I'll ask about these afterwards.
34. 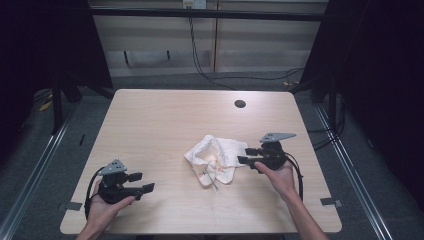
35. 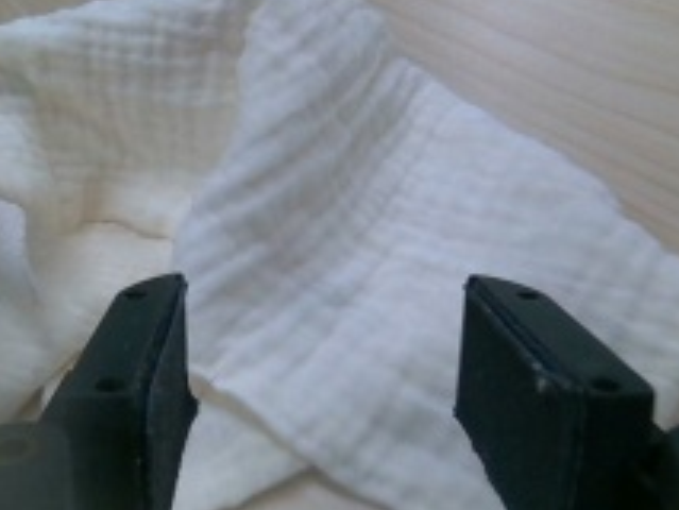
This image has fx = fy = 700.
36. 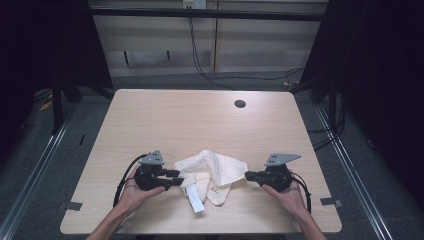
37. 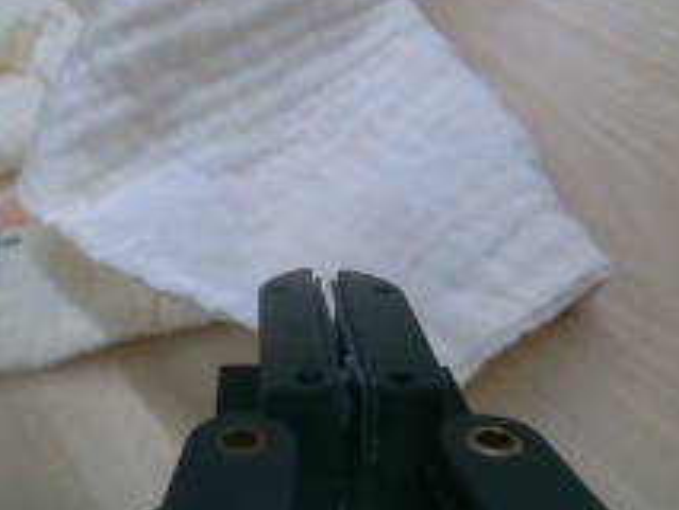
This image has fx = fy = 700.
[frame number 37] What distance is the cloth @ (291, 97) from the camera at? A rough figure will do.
Maybe 18 cm.

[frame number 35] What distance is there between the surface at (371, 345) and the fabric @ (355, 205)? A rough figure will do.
Estimated: 5 cm.

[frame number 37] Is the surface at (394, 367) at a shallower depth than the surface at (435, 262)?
Yes.

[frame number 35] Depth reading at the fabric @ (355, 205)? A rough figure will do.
Maybe 21 cm.

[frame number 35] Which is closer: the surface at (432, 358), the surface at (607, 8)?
It looks like the surface at (432, 358) is nearer.

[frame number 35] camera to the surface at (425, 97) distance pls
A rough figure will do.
Depth: 24 cm.

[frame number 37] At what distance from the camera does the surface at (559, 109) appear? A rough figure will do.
That's 19 cm.

